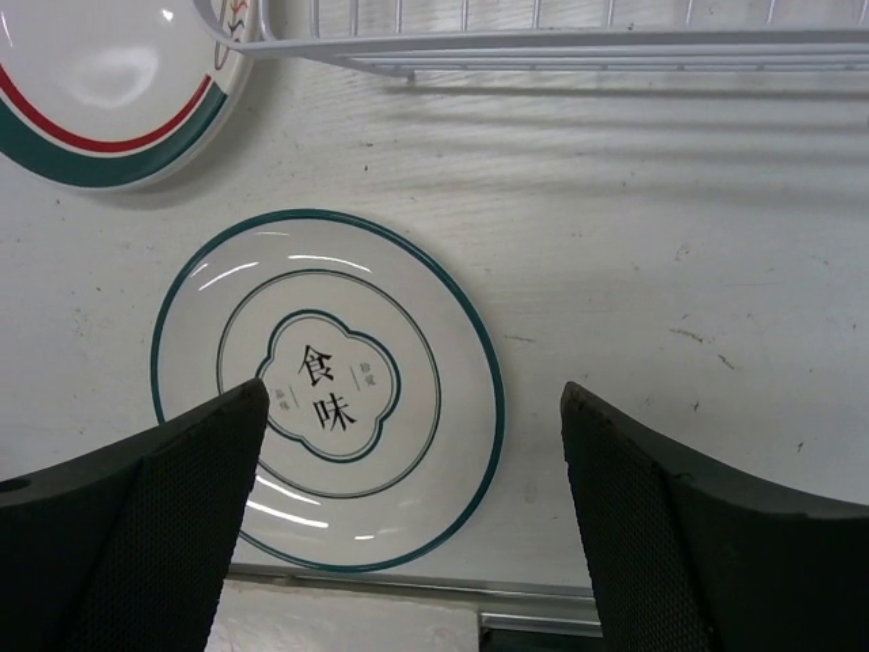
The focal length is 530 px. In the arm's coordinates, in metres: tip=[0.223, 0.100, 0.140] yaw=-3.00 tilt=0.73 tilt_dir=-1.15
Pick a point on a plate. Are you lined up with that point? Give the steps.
Plate: pixel (370, 349)
Going straight down, the gripper lands at: (482, 320)
Offset right in the image ≈ -0.061 m
Offset up in the image ≈ -0.020 m
Image right, in the arm's axes = (cos(yaw), sin(yaw)) = (cos(-3.00), sin(-3.00)) = (-0.990, -0.141)
Image up, in the arm's axes = (-sin(yaw), cos(yaw)) = (0.141, -0.990)
Move = offset right × image right + offset up × image up = -0.061 × (-0.990, -0.141) + (-0.020) × (0.141, -0.990) = (0.058, 0.028) m
New position = tip + move = (0.223, 0.100) + (0.058, 0.028) = (0.281, 0.128) m
Distance to move = √(0.058² + 0.028²) = 0.064 m
Lined up (within 0.02 m)? 0.064 ≥ 0.02, so no
